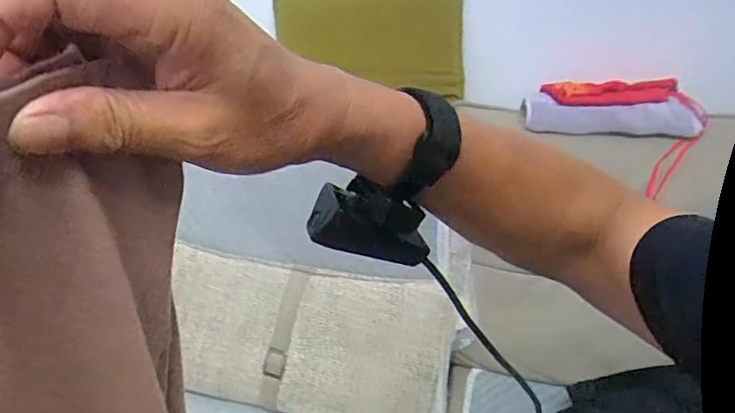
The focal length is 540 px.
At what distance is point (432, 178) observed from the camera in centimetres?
30.3

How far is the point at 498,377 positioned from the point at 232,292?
1.823 ft

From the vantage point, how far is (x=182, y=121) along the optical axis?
20.3cm

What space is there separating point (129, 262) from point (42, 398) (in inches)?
2.43

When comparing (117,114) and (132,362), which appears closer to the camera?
(117,114)

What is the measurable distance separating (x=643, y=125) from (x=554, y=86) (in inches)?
7.25

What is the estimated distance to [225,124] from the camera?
8.26 inches

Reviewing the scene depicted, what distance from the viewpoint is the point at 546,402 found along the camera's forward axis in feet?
3.41

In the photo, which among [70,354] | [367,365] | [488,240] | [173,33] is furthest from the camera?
[367,365]

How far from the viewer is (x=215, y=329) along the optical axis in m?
1.06

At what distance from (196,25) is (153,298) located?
127 millimetres

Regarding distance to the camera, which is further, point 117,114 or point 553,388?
point 553,388

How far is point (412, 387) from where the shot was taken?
1012 millimetres

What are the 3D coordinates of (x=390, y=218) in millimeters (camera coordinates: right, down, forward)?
(13, 7, 309)

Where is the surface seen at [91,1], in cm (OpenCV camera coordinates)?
(-8.7, -6.5, 17.2)

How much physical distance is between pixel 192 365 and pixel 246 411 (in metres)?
0.14

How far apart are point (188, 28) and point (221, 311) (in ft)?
3.12

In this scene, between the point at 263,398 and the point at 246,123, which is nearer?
the point at 246,123

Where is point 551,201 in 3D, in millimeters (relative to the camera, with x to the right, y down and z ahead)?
(118, -3, 348)

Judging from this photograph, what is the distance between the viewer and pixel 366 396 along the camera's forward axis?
1.00 m

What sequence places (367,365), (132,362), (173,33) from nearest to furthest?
(173,33) → (132,362) → (367,365)

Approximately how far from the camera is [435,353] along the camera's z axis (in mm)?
1021

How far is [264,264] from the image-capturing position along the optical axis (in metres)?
1.10
